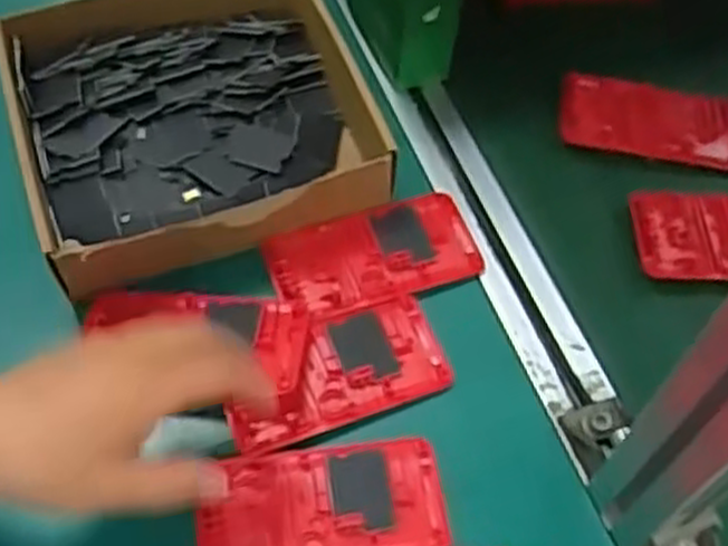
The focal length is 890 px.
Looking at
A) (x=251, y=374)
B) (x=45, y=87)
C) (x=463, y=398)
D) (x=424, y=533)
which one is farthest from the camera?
(x=45, y=87)

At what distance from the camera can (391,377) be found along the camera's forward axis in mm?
482

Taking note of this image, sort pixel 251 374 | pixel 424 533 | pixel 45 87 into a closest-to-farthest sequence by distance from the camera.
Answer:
pixel 251 374 → pixel 424 533 → pixel 45 87

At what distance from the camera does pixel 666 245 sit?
52.9cm

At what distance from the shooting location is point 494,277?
0.53m

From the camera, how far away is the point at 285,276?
50.6 cm

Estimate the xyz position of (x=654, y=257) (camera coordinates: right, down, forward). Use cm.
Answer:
(17.2, -0.9, 52.9)

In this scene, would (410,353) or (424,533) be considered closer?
(424,533)

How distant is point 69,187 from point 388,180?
18.3cm

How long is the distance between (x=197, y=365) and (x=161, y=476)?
4.6 centimetres

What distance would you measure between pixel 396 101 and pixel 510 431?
23.4cm

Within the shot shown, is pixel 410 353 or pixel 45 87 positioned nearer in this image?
pixel 410 353

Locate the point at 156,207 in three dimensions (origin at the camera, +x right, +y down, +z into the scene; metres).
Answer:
(-0.122, -0.039, 0.528)

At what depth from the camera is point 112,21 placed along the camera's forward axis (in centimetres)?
58.5

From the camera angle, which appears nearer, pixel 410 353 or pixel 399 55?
pixel 410 353

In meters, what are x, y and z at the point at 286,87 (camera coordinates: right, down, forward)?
(-0.050, -0.120, 0.576)

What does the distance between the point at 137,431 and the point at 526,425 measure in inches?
8.65

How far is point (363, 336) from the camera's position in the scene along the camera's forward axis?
19.90 inches

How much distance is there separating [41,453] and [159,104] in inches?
10.96

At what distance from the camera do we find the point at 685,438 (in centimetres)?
34.6

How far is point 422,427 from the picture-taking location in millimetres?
488

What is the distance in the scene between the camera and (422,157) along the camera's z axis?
1.910 feet

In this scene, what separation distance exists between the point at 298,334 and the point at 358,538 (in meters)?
0.12
